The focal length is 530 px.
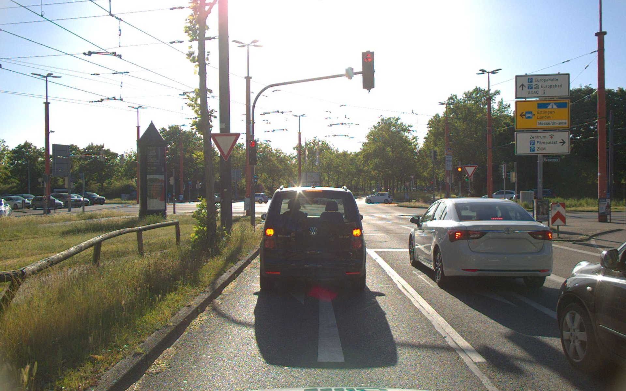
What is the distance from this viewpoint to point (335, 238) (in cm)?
806

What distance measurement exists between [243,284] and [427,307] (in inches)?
129

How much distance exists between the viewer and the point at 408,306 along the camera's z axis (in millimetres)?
7437

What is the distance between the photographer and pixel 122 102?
2151 cm

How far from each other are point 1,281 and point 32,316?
2.36 feet

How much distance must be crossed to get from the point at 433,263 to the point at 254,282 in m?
3.33

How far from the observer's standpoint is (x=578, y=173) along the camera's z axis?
66.6m

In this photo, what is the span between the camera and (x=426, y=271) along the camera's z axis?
10.7m

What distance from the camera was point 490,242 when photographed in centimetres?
820

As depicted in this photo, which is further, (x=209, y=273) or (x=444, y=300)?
(x=209, y=273)

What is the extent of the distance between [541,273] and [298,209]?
386 cm

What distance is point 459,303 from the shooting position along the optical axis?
7.56 m

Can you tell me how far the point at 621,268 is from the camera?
14.4 feet

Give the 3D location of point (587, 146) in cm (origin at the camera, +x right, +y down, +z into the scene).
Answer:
(3231, -524, 6318)

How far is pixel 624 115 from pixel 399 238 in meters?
55.4

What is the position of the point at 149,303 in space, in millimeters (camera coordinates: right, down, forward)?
(-1975, 1247, 6170)

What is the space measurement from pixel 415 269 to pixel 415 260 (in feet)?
2.25

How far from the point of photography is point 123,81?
21.8 metres

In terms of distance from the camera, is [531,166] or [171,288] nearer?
[171,288]

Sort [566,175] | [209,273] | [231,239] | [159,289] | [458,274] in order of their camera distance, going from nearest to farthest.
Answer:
[159,289], [458,274], [209,273], [231,239], [566,175]

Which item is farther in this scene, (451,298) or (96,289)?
(451,298)

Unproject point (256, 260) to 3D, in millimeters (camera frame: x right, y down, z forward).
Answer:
(-1433, 1495, 12143)

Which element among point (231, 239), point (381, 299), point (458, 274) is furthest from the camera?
point (231, 239)
